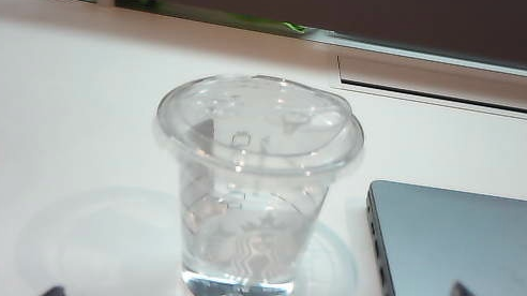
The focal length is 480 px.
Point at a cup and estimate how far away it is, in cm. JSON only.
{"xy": [256, 193], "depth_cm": 20.1}
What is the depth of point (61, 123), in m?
0.382
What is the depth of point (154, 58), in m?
0.532
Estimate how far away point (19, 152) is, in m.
0.340
